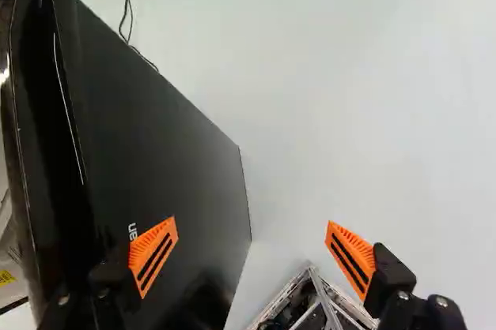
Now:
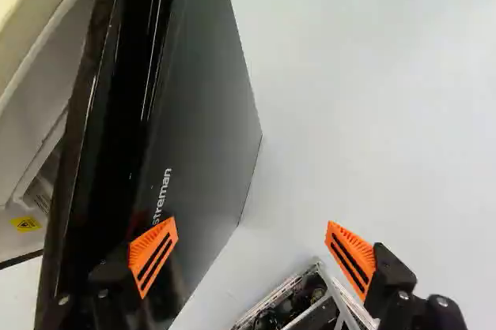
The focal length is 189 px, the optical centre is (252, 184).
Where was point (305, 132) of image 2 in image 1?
[281, 139]
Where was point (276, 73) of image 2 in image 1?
[244, 86]
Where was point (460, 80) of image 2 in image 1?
[424, 67]
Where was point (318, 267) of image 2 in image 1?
[310, 272]
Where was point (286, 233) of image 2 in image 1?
[277, 241]
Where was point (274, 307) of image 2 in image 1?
[273, 318]
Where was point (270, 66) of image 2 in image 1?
[237, 81]
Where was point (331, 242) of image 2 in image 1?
on the gripper
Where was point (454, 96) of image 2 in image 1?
[421, 84]
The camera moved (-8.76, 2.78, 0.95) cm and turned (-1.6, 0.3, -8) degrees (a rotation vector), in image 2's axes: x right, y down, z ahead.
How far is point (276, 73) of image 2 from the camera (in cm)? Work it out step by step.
In image 1: (244, 86)
Lens distortion: small
Without the rotation = (244, 86) rotated by (1.6, -0.3, 8) degrees = (257, 79)
Shift in x = 257 − 276 = -19 px
Pixels from centre = 257 − 252 = 5 px
Depth = (focal length × move right − pixels from centre × move ahead) / shift = (189 × (-8.76) − 5 × 0.95) / (-19) = (-1655.64 − 4.75) / (-19) = -1660.39 / (-19) = 87.4 cm
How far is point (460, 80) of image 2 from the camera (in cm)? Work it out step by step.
In image 1: (424, 67)
Lens distortion: too large to triangulate
Depth ≈ 79.6 cm
